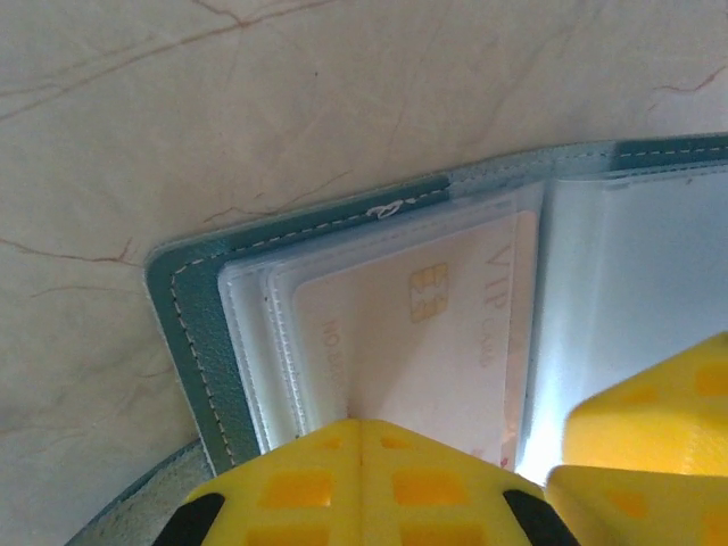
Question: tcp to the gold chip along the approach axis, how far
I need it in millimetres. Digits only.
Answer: 8

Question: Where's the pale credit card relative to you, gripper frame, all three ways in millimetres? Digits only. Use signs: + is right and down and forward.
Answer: (+12, -21, +7)

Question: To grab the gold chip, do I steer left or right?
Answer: right

